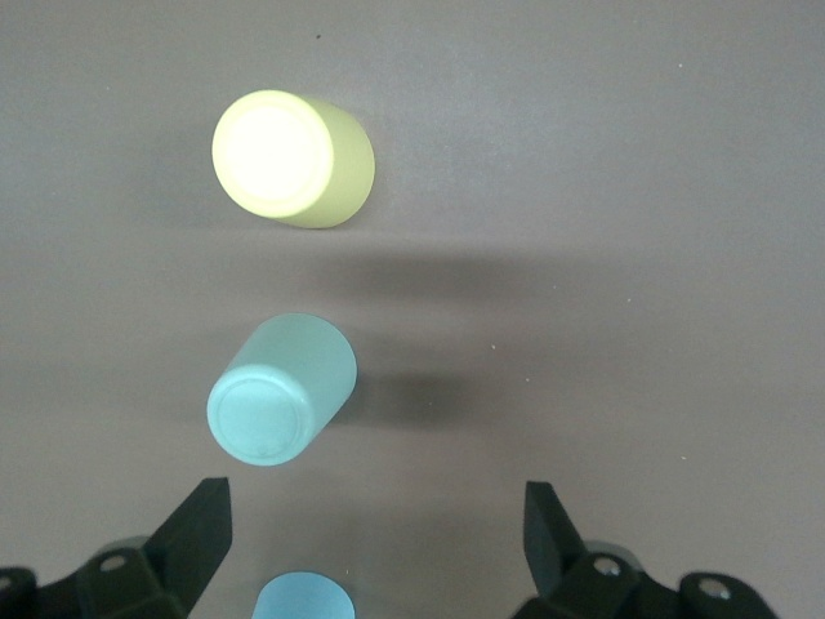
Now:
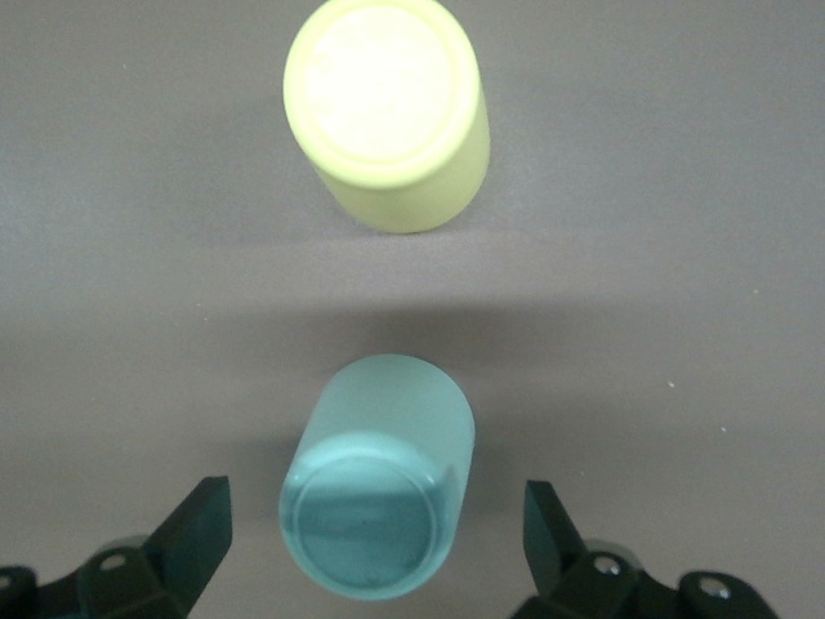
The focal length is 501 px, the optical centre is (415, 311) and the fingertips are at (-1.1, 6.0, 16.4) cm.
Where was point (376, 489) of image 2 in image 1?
[266, 400]
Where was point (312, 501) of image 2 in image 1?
[227, 404]
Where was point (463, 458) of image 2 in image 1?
[336, 389]
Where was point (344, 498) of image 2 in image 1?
[247, 404]
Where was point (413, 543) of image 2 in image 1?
[286, 433]
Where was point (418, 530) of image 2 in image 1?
[289, 426]
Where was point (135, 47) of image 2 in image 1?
[117, 74]
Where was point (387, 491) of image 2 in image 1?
[272, 402]
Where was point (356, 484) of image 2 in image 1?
[254, 396]
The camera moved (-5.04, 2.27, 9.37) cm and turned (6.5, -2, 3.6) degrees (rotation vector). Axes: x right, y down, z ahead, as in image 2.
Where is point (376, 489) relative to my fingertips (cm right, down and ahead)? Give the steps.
In image 1: (266, 400)
Lens distortion: small
Without the rotation = (266, 400) rotated by (-6.5, 2, -3.6) degrees = (289, 468)
Shift in x = 289 - 376 = -87 px
Pixels from centre = 289 - 415 = -126 px
Depth = (focal length * move right - pixels from centre * move ahead) / shift = (501 * (-5.04) - (-126) * 9.37) / (-87) = (-2525.04 - (-1180.62)) / (-87) = -1344.42 / (-87) = 15.5 cm
Right of the camera = (x - centre x) * depth / focal length = (376 - 415) * 15.5 / 501 = -1.2 cm
Down from the camera = (y - centre y) * depth / focal length = (489 - 311) * 15.5 / 501 = 5.5 cm
Offset = (right, down, depth) - fingertips = (-1.2, 5.5, 15.5) - (-1.1, 6.0, 16.4) = (-0.1, -0.5, -0.9) cm
Would the fingertips close on that exact spot? yes
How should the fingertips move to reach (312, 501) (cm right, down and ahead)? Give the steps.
In image 1: (227, 404)
Lens distortion: small
Without the rotation = (227, 404) rotated by (-6.5, 2, -3.6) degrees = (250, 474)
Shift in x = 250 - 312 = -62 px
Pixels from centre = 250 - 415 = -165 px
Depth = (focal length * move right - pixels from centre * move ahead) / shift = (501 * (-5.04) - (-165) * 9.37) / (-62) = (-2525.04 - (-1546.05)) / (-62) = -978.99 / (-62) = 15.8 cm
Right of the camera = (x - centre x) * depth / focal length = (312 - 415) * 15.8 / 501 = -3.2 cm
Down from the camera = (y - centre y) * depth / focal length = (501 - 311) * 15.8 / 501 = 6.0 cm
Offset = (right, down, depth) - fingertips = (-3.2, 6.0, 15.8) - (-1.1, 6.0, 16.4) = (-2.1, 0.0, -0.6) cm
Would the fingertips close on that exact spot? maybe
